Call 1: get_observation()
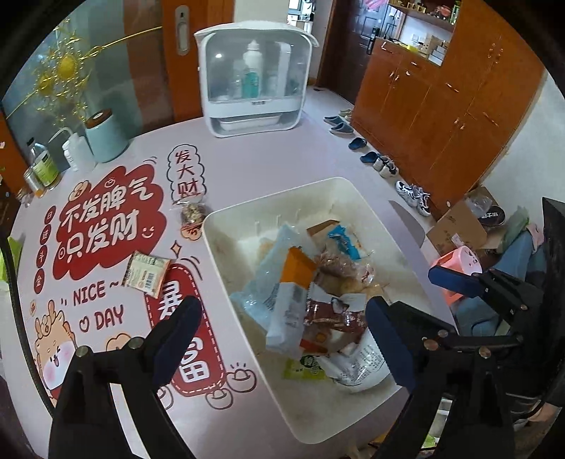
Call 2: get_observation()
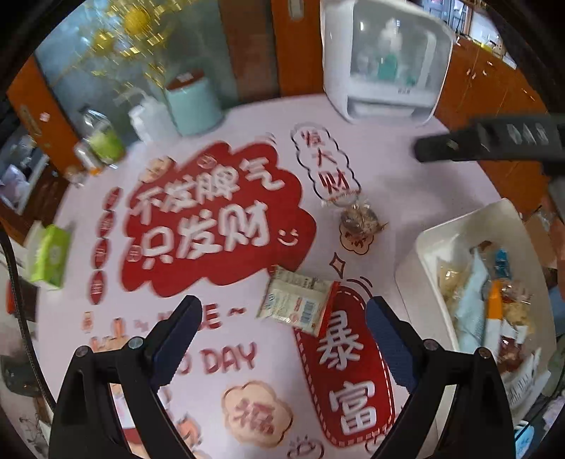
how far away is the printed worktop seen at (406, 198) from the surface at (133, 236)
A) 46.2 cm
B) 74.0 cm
A
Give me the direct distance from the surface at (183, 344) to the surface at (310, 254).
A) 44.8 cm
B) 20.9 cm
B
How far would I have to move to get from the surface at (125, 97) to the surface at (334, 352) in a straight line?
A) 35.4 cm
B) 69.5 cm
B
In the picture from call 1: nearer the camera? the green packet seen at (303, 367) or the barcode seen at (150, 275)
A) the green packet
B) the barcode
A
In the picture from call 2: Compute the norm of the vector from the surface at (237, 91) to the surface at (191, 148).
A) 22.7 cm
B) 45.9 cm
A
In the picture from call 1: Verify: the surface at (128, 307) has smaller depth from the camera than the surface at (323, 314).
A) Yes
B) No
B
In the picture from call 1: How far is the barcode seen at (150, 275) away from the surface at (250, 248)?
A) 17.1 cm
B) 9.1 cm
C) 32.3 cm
A
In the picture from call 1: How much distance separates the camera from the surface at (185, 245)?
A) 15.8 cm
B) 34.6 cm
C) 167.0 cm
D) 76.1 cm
B
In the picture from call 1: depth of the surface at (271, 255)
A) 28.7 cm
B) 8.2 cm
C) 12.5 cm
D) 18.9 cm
A
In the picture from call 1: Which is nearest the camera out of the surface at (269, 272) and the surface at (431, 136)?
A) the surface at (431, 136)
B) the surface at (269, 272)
B
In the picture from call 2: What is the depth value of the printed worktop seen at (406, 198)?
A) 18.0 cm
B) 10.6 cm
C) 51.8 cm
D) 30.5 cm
D
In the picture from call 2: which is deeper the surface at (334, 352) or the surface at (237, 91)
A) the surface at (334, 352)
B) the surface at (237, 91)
B
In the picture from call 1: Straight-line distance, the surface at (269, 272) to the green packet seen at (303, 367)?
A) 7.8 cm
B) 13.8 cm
B
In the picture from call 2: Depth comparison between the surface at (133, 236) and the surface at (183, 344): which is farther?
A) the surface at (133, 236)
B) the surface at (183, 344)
A
